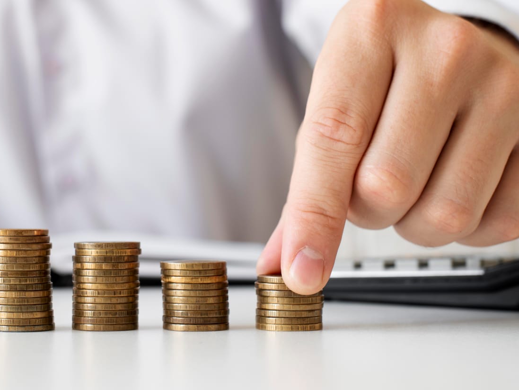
1. Which has the larger depth value, the open notebook near [57, 261] or the stack of coins near [18, 280]?
open notebook
